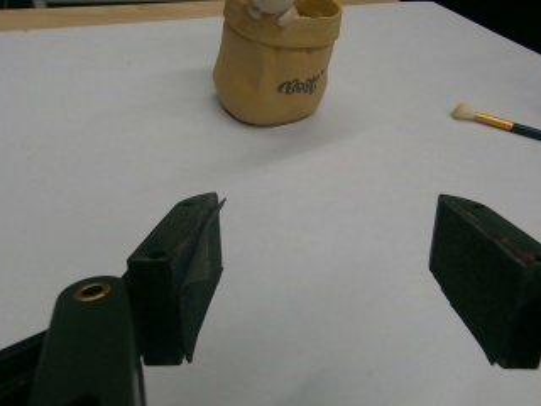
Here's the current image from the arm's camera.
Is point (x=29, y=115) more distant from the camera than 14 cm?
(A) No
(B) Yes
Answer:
(B) Yes
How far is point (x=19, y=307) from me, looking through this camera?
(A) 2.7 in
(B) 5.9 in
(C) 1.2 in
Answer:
(B) 5.9 in
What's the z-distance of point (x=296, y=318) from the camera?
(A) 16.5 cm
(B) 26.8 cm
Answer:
(A) 16.5 cm
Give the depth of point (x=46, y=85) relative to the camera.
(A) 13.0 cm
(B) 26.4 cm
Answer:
(B) 26.4 cm
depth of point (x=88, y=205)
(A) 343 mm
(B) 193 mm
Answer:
(B) 193 mm
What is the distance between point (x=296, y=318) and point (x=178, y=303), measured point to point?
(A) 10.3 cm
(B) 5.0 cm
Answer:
(A) 10.3 cm
